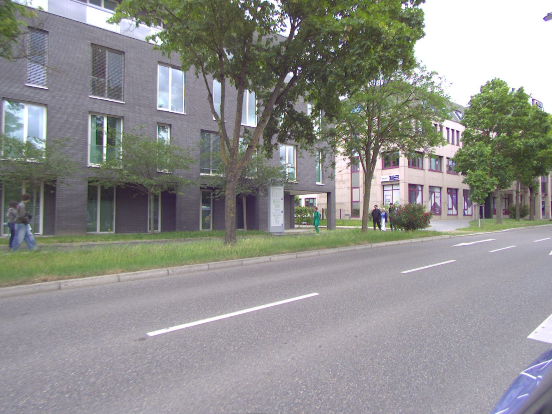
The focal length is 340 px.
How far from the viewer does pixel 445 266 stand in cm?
881

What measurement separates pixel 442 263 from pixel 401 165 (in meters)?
26.4

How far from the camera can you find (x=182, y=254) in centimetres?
863

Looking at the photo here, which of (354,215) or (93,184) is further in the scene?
(354,215)

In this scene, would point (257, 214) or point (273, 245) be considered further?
point (257, 214)

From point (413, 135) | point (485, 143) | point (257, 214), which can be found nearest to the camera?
point (413, 135)

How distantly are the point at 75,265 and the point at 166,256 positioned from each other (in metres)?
2.07

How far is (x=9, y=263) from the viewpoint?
7.30 metres

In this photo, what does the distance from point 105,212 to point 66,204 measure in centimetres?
277

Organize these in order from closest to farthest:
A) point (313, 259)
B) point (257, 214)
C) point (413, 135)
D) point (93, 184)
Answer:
point (313, 259), point (413, 135), point (93, 184), point (257, 214)

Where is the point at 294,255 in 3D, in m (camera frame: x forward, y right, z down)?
(9.95, 0.51, 1.36)

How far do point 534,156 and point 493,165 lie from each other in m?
3.51

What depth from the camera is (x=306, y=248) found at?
34.8 feet

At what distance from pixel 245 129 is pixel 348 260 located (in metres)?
4.95

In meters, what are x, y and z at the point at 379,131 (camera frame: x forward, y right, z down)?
(15.82, 4.69, -3.28)

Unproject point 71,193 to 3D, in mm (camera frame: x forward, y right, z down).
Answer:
(16296, -10053, -642)

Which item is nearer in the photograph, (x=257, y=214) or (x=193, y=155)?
(x=193, y=155)

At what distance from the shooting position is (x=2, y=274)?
5.93 meters

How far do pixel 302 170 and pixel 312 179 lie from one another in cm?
118

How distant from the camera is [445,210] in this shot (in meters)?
38.4

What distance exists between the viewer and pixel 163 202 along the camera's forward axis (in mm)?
20583

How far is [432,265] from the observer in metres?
8.95

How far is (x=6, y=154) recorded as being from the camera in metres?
12.4
